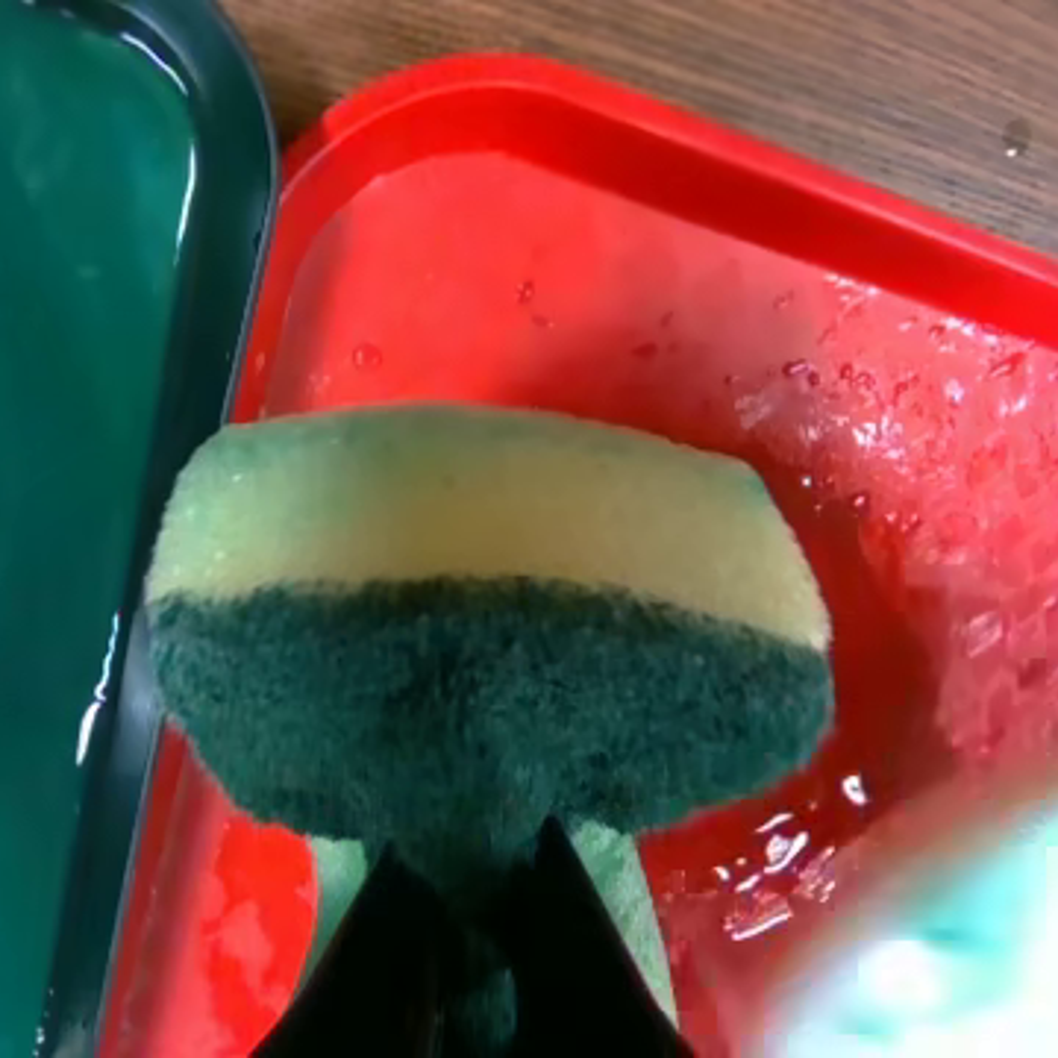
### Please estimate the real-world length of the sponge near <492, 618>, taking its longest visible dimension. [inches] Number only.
2.5

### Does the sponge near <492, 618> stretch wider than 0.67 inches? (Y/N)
Y

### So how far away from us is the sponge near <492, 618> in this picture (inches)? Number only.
3.1

